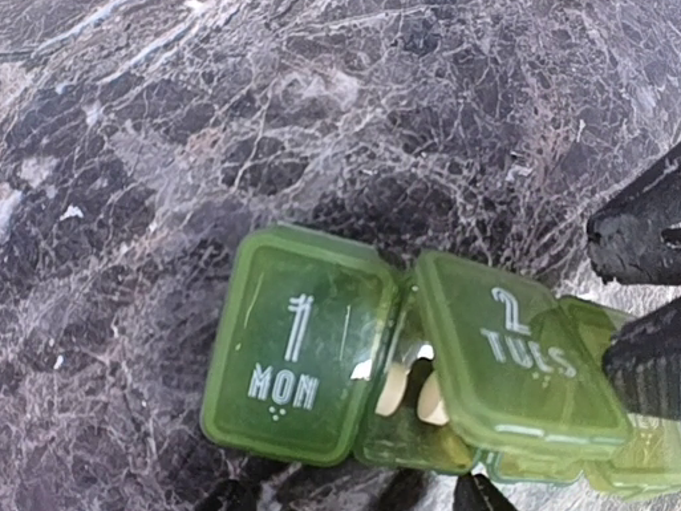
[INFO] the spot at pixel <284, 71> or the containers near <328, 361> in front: The containers near <328, 361>
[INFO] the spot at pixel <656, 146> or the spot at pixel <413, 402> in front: The spot at pixel <413, 402>
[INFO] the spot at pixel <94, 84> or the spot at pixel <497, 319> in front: The spot at pixel <497, 319>
